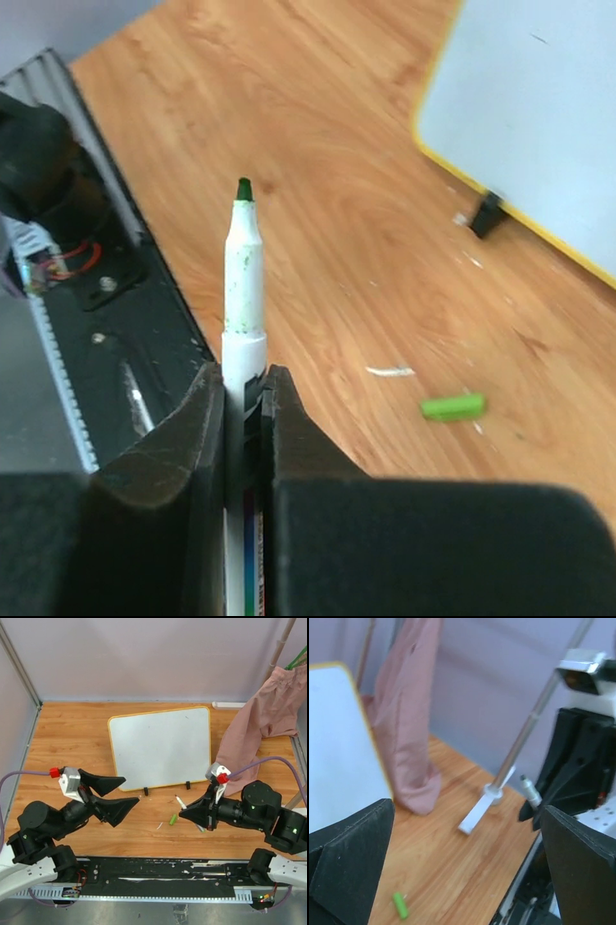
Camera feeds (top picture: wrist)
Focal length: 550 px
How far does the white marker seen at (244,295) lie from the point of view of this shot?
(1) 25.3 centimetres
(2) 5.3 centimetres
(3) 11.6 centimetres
(3) 11.6 centimetres
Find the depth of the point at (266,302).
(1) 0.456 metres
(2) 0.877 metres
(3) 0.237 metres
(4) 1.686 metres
(1) 0.456 metres
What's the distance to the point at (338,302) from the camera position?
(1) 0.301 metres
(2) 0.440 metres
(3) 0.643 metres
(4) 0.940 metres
(2) 0.440 metres
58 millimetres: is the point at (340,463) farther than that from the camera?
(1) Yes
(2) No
(1) Yes
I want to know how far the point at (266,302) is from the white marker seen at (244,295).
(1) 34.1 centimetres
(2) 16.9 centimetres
(1) 34.1 centimetres
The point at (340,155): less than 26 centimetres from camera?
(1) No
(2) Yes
(1) No
